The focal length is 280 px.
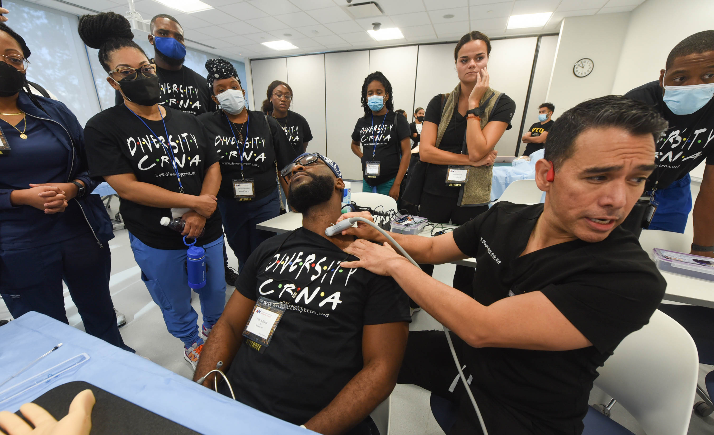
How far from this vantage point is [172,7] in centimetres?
475

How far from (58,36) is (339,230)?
7.19 meters

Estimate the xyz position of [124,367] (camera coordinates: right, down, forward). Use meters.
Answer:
(-0.61, 0.39, 0.72)

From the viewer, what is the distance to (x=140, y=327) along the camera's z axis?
87.3 inches

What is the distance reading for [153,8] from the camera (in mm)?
4832

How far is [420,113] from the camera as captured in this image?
6.00 metres

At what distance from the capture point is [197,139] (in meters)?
1.59

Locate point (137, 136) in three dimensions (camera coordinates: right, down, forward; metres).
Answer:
(-1.11, -0.41, 1.39)

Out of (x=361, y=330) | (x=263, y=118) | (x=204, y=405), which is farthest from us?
(x=263, y=118)

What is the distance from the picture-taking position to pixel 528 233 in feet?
2.99

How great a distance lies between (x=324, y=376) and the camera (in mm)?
968

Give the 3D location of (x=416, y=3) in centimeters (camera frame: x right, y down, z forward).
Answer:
(96, -343, 442)

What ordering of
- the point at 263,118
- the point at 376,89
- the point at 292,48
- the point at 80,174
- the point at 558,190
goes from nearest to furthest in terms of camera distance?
the point at 558,190
the point at 80,174
the point at 263,118
the point at 376,89
the point at 292,48

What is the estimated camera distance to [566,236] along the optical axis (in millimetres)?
826

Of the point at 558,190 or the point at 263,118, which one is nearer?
the point at 558,190

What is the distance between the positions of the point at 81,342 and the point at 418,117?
622cm

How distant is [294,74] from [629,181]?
27.7 feet

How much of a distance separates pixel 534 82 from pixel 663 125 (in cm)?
659

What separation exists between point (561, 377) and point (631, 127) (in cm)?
68

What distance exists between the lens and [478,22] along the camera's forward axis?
5.16m

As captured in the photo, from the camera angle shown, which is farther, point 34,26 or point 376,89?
point 34,26

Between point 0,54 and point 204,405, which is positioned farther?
point 0,54

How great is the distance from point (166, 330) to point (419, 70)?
6.84 metres
